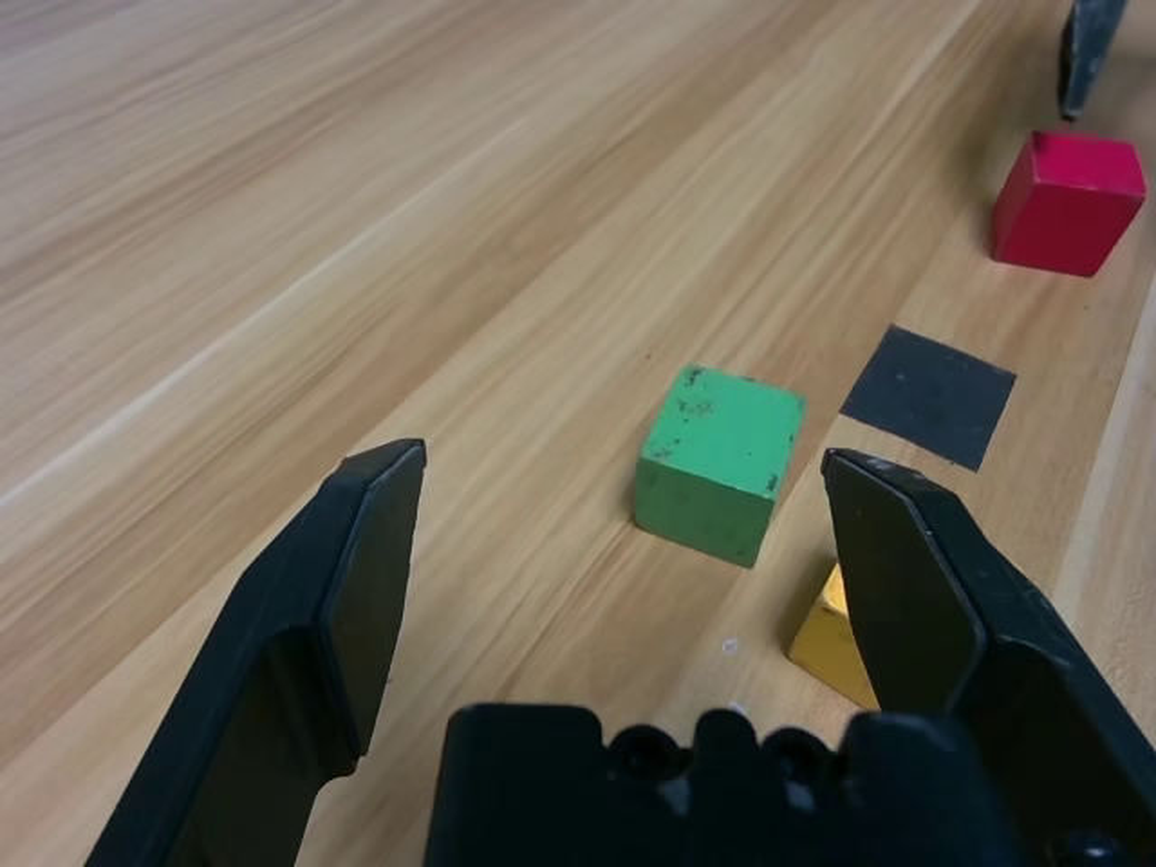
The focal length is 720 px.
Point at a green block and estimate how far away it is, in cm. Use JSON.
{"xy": [716, 452], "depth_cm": 20.3}
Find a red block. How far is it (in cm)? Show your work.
Pixel: (1070, 199)
Opposite edges: (1057, 271), (1081, 136)
Span in the image = √((1081 - 1057)² + (271 - 136)²) = 137 px
True span ≈ 5.4 cm
Distance = focal length × true span / span in the image = 720 × 5.4 / 137 = 28.4 cm
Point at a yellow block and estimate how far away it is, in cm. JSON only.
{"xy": [824, 651], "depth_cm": 18.7}
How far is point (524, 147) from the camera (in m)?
0.383
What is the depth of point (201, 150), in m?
0.398
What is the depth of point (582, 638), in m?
0.210
